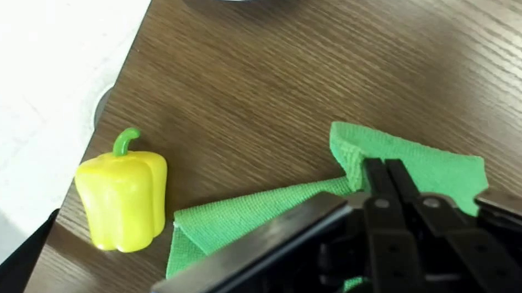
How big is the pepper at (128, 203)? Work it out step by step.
True size ≈ 6.5 cm
Edges: (112, 147), (142, 249)
Size in pixels = √((142 − 112)² + (249 − 147)²) = 106 px
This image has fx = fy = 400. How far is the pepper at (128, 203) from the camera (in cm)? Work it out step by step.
Depth = focal length × true size / size in pixels = 400 × 6.5 / 106 = 24.5 cm
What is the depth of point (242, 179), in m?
0.26
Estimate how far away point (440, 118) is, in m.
0.25
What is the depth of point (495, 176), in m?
0.25
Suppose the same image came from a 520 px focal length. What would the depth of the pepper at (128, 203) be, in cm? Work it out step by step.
Depth = focal length × true size / size in pixels = 520 × 6.5 / 106 = 31.9 cm
